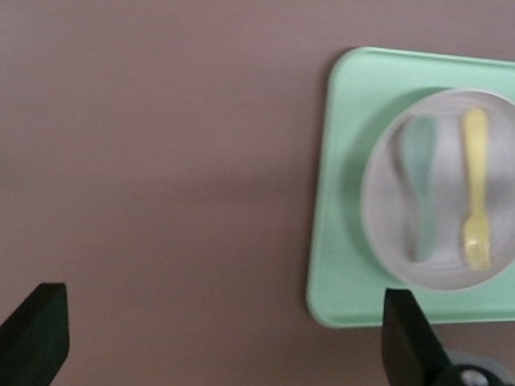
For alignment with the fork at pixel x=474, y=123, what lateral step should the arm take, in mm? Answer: 215 millimetres to the right
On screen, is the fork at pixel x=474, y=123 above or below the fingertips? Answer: above
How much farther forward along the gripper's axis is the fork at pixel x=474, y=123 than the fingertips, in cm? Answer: roughly 35.1 centimetres
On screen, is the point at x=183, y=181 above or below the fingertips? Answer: above
